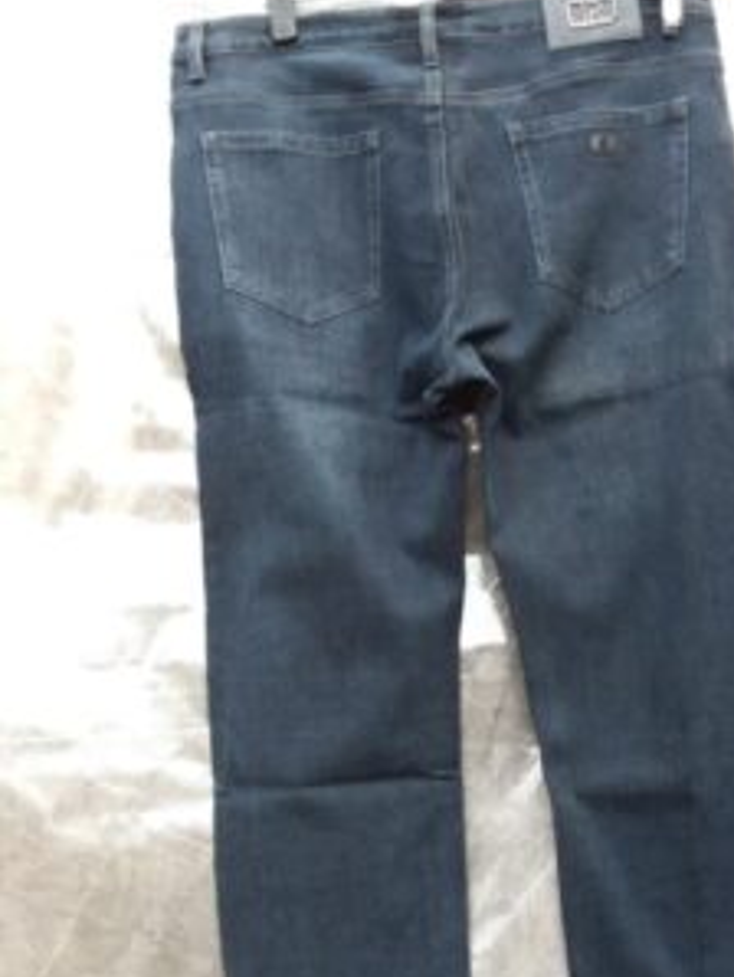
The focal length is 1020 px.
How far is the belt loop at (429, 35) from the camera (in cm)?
93.0
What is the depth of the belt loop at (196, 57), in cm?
94.0
